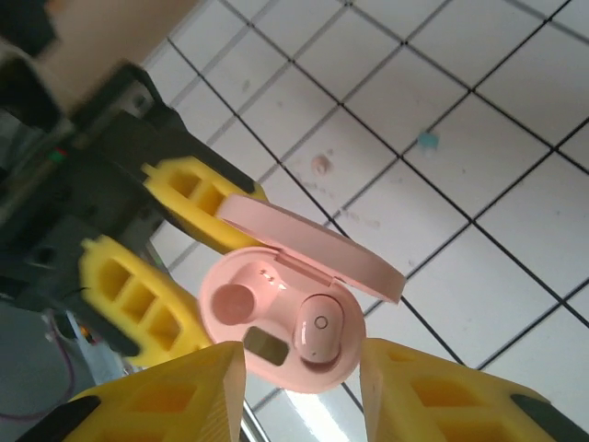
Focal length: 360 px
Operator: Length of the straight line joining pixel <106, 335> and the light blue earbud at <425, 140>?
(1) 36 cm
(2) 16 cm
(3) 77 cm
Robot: 1
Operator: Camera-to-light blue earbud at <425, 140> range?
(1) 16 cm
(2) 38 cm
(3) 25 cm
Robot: 2
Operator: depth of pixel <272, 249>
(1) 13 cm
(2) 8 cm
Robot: 1
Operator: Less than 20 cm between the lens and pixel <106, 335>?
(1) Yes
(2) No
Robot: 1
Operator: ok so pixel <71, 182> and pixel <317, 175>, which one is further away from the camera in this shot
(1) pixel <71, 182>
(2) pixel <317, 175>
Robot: 2
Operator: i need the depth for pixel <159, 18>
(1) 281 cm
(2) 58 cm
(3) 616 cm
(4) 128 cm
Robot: 2
